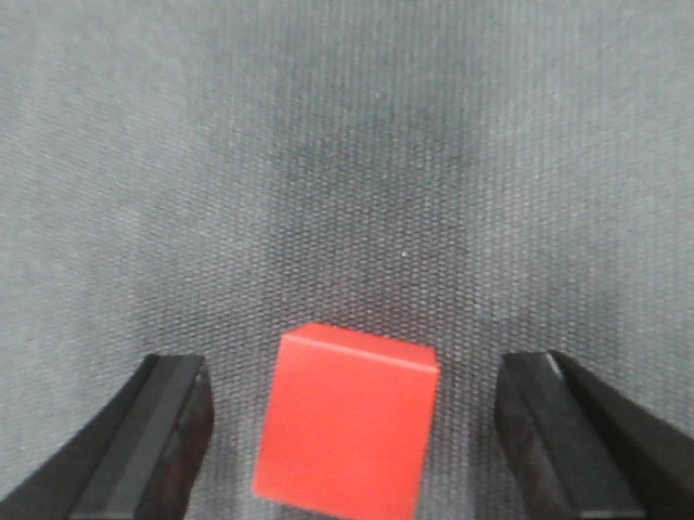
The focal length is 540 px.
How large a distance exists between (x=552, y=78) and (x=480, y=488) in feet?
0.365

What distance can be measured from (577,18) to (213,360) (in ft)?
0.453

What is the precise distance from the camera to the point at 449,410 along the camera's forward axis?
0.466 ft

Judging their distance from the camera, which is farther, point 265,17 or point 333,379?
point 265,17

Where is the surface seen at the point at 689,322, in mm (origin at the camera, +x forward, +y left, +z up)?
(138, -87, -20)

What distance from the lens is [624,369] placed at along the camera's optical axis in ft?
0.455

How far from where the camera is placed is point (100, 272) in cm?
15.7

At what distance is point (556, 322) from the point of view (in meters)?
0.142

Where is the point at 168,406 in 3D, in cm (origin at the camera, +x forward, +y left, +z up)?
(9.2, 3.0, -2.8)

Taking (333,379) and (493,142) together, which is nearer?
(333,379)

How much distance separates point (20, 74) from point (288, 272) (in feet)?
0.345

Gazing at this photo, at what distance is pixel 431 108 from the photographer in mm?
151

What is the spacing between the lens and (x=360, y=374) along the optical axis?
0.112 metres

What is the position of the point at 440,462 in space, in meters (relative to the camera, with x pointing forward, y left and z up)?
(0.141, -0.025, -0.058)

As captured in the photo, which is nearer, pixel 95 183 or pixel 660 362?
pixel 660 362

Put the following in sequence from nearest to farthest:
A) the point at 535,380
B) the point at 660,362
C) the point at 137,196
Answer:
1. the point at 535,380
2. the point at 660,362
3. the point at 137,196

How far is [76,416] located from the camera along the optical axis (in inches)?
6.04

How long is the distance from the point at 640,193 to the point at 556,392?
0.249 feet

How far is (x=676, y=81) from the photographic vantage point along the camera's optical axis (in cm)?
14.4

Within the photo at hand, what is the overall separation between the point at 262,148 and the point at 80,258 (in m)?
0.062

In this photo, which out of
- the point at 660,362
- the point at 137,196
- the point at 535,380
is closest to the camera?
the point at 535,380

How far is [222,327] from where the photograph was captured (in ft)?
0.496

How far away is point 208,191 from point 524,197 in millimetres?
89
